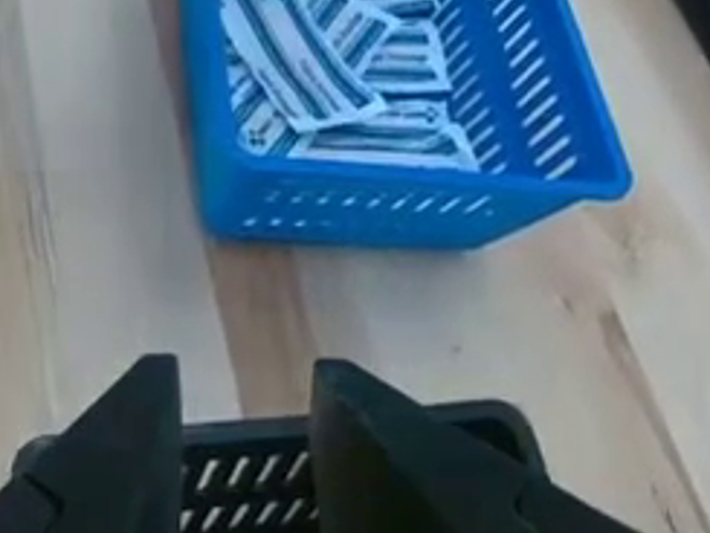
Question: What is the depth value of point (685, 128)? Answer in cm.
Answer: Depth: 38 centimetres.

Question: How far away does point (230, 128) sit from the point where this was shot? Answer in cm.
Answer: Close to 23 centimetres.

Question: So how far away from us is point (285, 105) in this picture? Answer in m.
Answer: Somewhere near 0.30 metres.

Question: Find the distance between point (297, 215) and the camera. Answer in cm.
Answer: The depth is 26 centimetres.

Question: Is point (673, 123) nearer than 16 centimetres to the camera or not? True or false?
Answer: False.

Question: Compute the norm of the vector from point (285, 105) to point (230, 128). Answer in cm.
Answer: 7 centimetres or so.

